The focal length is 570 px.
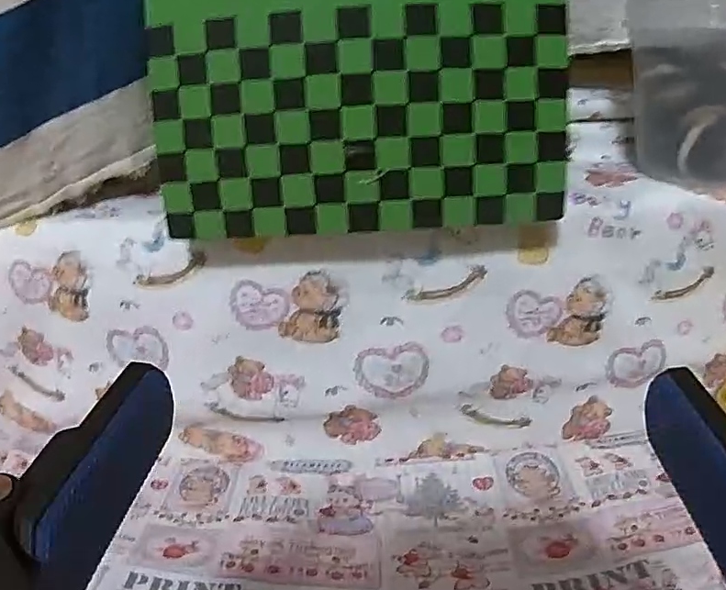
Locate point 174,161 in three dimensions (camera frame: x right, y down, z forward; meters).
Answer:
(-0.079, -0.053, 0.220)

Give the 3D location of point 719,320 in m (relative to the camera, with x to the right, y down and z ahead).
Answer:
(0.199, 0.021, 0.272)

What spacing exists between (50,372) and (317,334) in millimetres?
163

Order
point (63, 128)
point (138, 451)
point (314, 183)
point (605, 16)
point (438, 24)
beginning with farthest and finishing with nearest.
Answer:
point (605, 16) → point (63, 128) → point (314, 183) → point (438, 24) → point (138, 451)

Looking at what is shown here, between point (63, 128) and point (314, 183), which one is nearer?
point (314, 183)

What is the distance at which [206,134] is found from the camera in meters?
0.215

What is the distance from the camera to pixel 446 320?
0.880ft

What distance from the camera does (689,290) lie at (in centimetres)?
26.5

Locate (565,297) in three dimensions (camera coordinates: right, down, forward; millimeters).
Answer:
(99, 3, 263)

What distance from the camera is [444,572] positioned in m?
0.227

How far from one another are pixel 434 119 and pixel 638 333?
6.31 inches

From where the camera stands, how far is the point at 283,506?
0.269 metres

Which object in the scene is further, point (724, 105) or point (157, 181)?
point (157, 181)

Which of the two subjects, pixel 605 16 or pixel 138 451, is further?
pixel 605 16

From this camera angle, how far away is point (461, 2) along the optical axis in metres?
0.191

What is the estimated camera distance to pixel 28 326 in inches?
11.00

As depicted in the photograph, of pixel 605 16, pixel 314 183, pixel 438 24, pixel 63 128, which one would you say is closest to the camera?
pixel 438 24

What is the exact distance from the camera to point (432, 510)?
264 millimetres

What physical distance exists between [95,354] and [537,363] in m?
0.233

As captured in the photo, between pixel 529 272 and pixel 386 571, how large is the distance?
153mm

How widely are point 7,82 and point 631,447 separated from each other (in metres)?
0.382

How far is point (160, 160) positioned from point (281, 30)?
7.4 centimetres

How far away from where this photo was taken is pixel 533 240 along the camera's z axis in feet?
0.830
